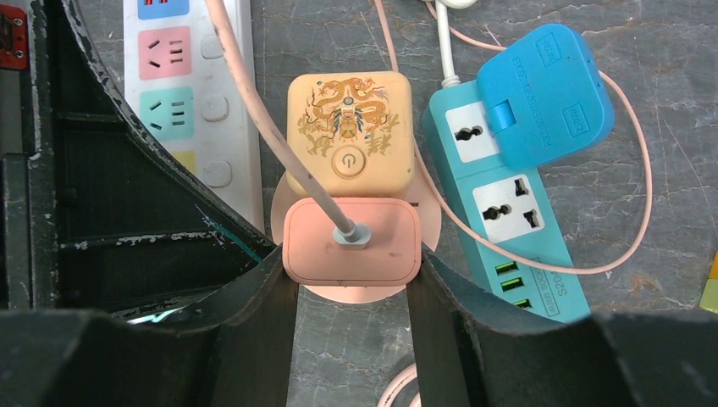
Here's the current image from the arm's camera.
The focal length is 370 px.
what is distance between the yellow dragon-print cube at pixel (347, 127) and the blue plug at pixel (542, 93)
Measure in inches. 4.0in
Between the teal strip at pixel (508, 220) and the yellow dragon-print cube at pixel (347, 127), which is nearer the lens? The yellow dragon-print cube
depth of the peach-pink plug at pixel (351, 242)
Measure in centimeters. 11.0cm
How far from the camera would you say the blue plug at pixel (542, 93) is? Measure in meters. 0.183m
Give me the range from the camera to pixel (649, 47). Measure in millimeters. 252mm
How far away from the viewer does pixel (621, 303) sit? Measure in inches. 9.0in
